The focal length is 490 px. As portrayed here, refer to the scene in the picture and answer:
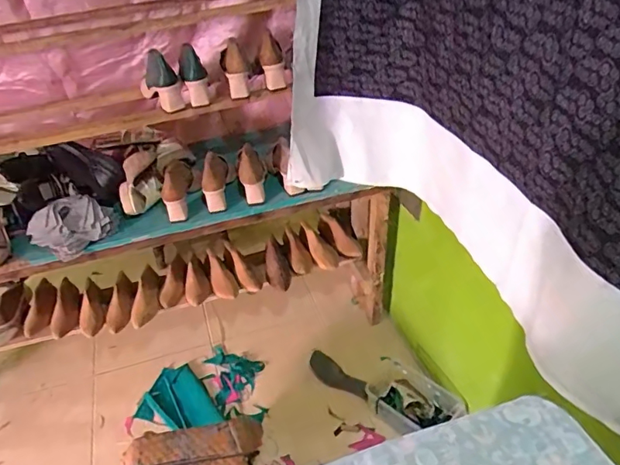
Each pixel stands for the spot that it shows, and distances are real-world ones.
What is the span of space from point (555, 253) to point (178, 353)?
1.33 metres

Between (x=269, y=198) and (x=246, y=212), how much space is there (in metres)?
0.08

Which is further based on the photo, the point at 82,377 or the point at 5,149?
the point at 82,377

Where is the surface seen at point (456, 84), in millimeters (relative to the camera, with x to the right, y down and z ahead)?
(305, -310, 1046)

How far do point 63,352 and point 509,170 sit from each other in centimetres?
159.8

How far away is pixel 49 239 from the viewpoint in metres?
1.15

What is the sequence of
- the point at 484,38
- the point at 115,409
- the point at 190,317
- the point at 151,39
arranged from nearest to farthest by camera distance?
the point at 484,38 → the point at 151,39 → the point at 115,409 → the point at 190,317

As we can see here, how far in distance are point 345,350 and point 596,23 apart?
128.3cm

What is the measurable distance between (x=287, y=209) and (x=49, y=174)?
69.0 cm

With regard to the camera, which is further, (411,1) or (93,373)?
(93,373)

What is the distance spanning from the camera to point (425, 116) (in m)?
1.22

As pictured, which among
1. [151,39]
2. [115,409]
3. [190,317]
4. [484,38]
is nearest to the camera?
[484,38]

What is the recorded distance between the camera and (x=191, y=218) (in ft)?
4.03

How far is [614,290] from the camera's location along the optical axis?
2.195 ft

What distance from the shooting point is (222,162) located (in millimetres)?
1329

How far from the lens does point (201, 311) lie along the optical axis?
1.80 metres

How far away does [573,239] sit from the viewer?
73.3cm

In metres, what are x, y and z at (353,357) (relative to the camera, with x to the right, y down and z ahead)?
(0.146, 0.433, 1.699)

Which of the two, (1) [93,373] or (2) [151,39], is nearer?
(2) [151,39]

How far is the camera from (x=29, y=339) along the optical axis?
1.44m

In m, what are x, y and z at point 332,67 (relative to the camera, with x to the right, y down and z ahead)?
(0.054, -0.411, 1.222)

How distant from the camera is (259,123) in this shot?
1.66 meters

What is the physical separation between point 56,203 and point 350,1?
891mm
